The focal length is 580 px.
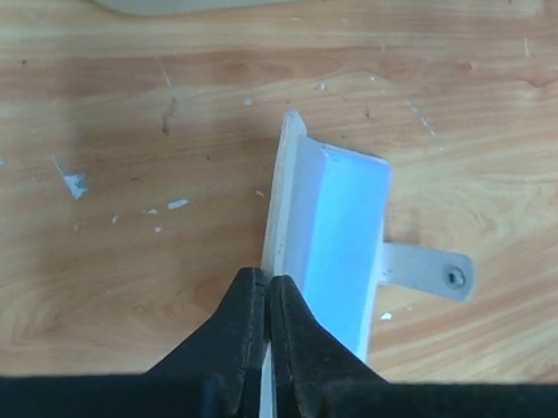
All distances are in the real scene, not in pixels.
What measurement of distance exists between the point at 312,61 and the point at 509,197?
0.15m

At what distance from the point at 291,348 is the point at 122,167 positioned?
0.506ft

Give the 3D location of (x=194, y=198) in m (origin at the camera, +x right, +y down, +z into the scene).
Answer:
(-0.036, -0.004, 0.242)

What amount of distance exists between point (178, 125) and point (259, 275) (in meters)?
0.12

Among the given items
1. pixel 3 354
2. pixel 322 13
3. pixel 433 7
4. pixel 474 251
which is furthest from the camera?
pixel 474 251

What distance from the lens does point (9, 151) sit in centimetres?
20.7

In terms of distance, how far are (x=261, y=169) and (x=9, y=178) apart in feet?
0.34

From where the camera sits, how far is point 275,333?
0.10m

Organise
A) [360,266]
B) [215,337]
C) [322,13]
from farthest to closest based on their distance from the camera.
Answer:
[322,13] → [360,266] → [215,337]

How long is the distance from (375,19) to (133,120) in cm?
13.1

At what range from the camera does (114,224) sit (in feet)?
0.74

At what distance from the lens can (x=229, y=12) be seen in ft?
0.80

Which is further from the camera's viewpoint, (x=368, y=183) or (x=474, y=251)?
(x=474, y=251)

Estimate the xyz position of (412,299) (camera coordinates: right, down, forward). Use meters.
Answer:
(0.070, 0.048, 0.302)

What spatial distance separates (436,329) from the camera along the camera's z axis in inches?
12.28

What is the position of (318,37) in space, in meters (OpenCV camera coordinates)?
(0.018, -0.079, 0.266)

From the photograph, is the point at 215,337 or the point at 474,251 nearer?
the point at 215,337

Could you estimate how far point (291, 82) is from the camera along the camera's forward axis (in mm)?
261

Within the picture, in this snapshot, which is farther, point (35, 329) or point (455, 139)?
point (455, 139)

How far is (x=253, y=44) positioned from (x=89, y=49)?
2.75 inches

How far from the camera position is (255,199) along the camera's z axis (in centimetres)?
25.5

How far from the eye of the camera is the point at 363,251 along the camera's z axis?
0.24 meters

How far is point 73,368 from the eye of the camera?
0.728 ft
